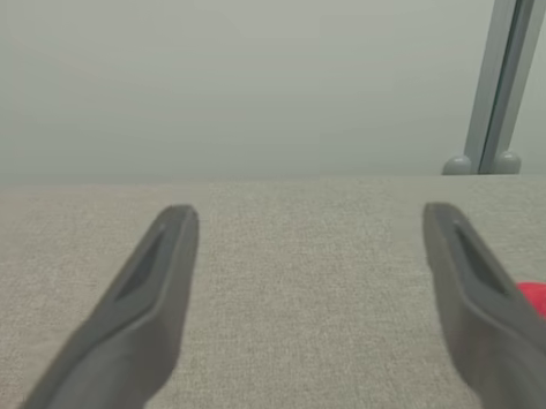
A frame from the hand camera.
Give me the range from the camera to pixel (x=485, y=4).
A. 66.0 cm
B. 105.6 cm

A. 66.0 cm

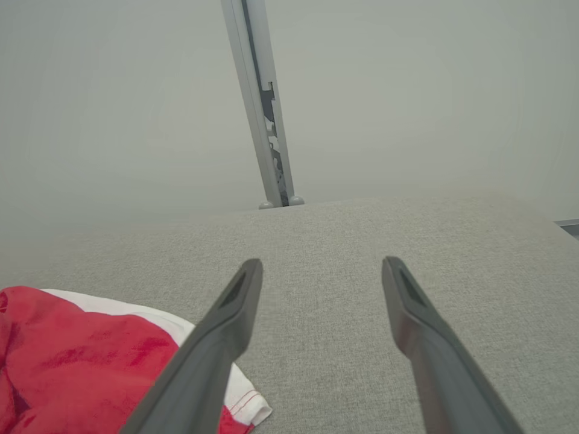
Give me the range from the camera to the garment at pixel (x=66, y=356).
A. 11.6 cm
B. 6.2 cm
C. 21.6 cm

C. 21.6 cm

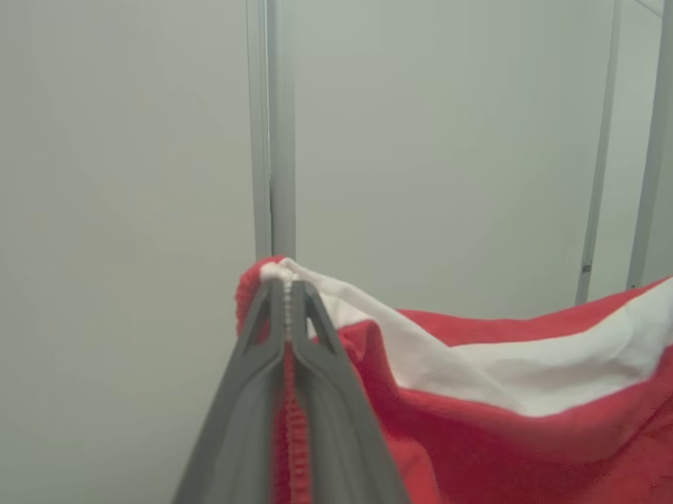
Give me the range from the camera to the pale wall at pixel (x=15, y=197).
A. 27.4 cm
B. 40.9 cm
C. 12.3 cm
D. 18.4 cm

B. 40.9 cm

